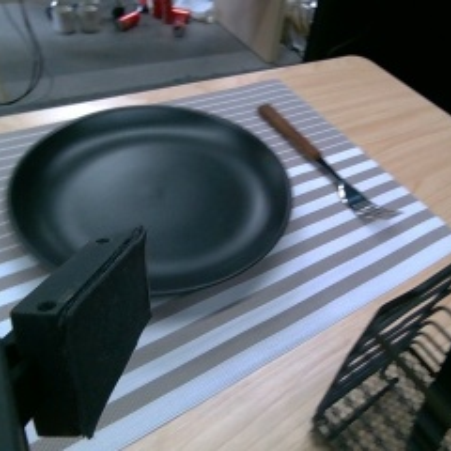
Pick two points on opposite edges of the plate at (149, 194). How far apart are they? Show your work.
Physical span ~ 20.6 cm
Edge pixels: (23, 156), (280, 234)
Span in pixels = sqrt((280 - 23)**2 + (234 - 156)**2) = 269 px
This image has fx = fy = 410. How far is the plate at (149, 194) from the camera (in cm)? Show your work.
Distance = focal length * physical span / span in pixels = 410 * 20.6 / 269 = 31.4 cm
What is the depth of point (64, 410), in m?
0.066
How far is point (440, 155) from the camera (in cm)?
45.4
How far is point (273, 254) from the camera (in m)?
0.318
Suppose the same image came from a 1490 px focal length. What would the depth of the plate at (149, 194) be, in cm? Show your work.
Distance = focal length * physical span / span in pixels = 1490 * 20.6 / 269 = 114.1 cm
